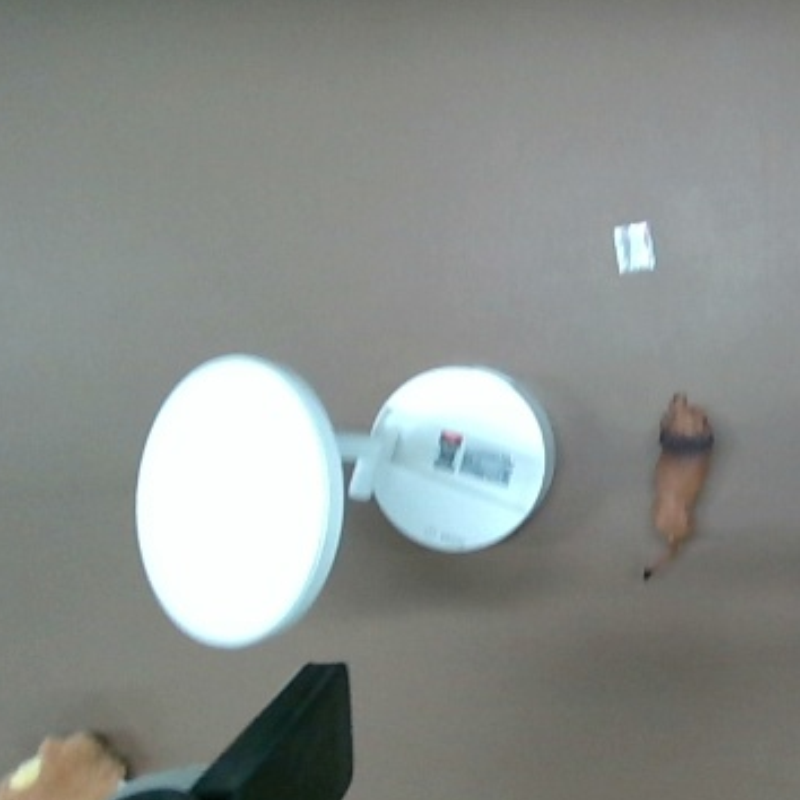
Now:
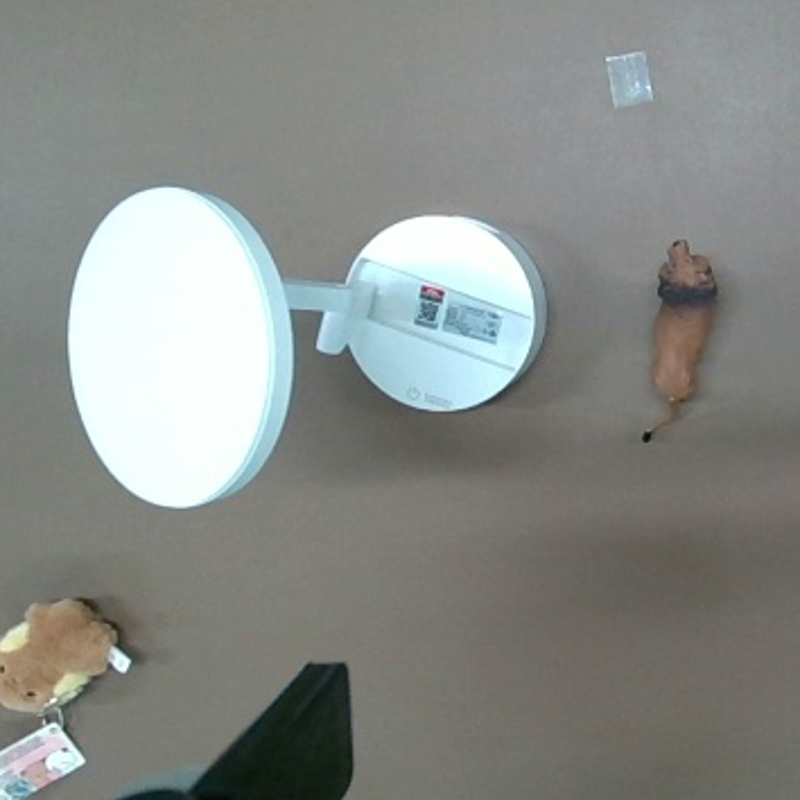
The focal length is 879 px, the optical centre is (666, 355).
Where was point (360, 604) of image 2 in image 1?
[367, 739]
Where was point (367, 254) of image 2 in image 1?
[392, 403]
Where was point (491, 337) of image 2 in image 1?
[504, 480]
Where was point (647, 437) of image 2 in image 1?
[648, 574]
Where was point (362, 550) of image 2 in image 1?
[373, 684]
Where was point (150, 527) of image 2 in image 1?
[167, 662]
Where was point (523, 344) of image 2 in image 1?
[533, 487]
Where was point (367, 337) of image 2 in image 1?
[389, 481]
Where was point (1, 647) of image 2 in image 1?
[11, 783]
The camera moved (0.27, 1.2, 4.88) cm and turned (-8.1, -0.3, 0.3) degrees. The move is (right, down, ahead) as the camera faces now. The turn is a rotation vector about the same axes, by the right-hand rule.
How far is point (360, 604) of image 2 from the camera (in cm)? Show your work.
In image 1: (367, 739)
Lens distortion: small
With the camera's turn undone = (367, 739) rotated by (8.1, 0.3, -0.3) degrees = (388, 600)
Shift in x = 388 - 360 = 28 px
Pixels from centre = 388 - 666 = -278 px
Depth = (focal length * move right - pixels from centre * move ahead) / shift = (879 * 0.27 - (-278) * 4.88) / 28 = (237.33 - (-1356.64)) / 28 = 1593.97 / 28 = 56.9 cm
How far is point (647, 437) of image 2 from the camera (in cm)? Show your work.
In image 1: (648, 574)
Lens distortion: small
With the camera's turn undone = (648, 574) rotated by (8.1, 0.3, -0.3) degrees = (654, 446)
Shift in y = 446 - 437 = 9 px, too small to triangulate
Depth by eye: about 55.6 cm
